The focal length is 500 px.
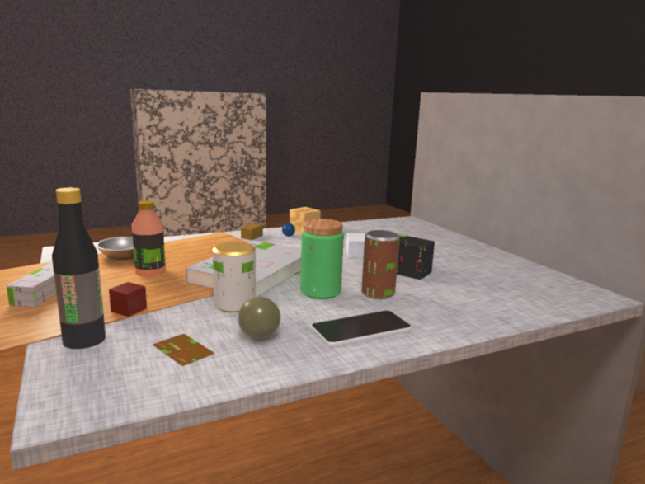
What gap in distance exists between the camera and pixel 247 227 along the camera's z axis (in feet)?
4.304

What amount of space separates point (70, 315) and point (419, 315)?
22.11 inches

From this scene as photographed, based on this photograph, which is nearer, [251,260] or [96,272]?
[96,272]

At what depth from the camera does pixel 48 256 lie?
3.730ft

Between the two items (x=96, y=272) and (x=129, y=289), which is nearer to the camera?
(x=96, y=272)

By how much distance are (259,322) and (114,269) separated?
0.469m

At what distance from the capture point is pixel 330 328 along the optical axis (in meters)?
0.813

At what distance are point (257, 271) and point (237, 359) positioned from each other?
287 mm

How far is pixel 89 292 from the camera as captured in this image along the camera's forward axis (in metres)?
0.726

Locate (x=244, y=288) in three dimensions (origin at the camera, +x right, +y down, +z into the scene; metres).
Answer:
(-0.135, 0.081, 0.870)

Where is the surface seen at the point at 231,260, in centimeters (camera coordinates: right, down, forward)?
(-15.4, 3.2, 84.8)

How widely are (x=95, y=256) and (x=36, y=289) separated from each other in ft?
0.735

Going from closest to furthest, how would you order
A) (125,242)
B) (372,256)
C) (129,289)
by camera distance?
(129,289), (372,256), (125,242)

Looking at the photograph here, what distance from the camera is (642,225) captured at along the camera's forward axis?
97.3 cm

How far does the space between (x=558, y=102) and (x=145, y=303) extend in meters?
0.960

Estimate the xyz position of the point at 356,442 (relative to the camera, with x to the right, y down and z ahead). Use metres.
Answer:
(0.102, 0.599, 1.500)

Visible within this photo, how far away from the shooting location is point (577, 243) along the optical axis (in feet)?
3.621

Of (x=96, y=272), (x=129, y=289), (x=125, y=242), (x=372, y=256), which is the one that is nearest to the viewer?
(x=96, y=272)

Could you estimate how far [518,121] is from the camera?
122.1 cm

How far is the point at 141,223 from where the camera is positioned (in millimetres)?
998

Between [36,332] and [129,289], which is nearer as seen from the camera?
[36,332]

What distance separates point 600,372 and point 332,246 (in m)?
0.663

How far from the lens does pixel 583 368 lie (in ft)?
3.671
